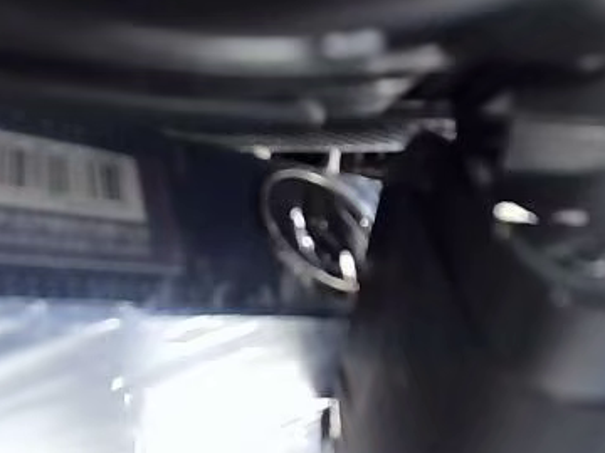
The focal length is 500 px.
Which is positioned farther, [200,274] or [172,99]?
[200,274]

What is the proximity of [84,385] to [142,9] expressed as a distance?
0.184ft

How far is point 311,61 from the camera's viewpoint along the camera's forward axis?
0.186 feet

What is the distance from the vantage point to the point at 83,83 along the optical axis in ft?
0.194

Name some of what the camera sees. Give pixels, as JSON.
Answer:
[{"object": "label", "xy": [32, 170]}]

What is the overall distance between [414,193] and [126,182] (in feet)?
0.175

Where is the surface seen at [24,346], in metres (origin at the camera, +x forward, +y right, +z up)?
(0.071, -0.041, -0.018)

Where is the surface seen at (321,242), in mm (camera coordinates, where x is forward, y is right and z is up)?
(94, 4, -3)

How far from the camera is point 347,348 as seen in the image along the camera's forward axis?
0.255 ft

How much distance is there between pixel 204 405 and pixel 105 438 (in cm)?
1.7

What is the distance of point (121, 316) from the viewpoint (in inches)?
2.91

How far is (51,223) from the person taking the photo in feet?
0.263

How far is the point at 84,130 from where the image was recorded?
82 millimetres

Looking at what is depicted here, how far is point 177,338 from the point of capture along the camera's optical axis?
7.8 cm

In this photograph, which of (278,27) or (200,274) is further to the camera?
(200,274)

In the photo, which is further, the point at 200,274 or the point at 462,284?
the point at 200,274

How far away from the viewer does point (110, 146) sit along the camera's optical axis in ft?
0.291

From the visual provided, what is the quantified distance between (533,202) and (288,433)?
0.067 m
